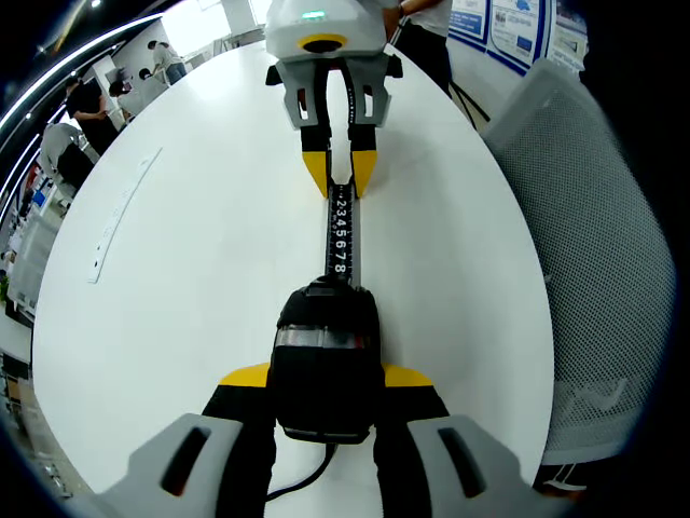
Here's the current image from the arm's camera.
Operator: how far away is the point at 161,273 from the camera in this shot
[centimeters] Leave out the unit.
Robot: 19.1
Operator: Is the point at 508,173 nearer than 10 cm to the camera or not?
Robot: No.
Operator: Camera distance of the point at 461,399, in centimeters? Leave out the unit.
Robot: 12.7
